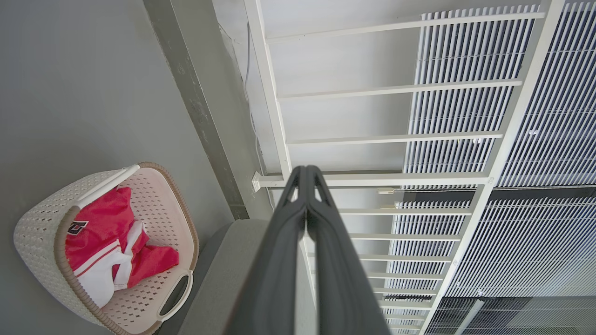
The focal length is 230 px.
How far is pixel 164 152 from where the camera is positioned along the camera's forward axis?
0.625 meters

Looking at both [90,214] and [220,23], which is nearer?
[90,214]

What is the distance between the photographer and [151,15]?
57.3cm

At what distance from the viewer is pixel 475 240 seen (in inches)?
46.58

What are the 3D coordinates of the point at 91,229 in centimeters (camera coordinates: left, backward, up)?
(33.5, -35.6, -11.3)

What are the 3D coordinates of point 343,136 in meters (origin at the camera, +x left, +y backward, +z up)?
(-0.229, -1.129, 0.120)

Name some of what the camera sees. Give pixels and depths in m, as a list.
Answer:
- railing (396, 179): 0.954 m

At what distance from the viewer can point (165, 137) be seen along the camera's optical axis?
631 millimetres

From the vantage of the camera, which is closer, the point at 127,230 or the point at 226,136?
the point at 127,230

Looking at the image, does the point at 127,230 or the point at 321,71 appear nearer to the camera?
the point at 127,230

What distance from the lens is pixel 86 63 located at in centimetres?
42.8

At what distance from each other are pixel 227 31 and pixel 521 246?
1.796m

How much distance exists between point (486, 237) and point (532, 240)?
246 millimetres

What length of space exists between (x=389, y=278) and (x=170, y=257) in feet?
4.397

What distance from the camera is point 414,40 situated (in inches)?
33.85

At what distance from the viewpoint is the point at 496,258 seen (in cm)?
123.9

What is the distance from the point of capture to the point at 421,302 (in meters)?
1.431

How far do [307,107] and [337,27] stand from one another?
350mm
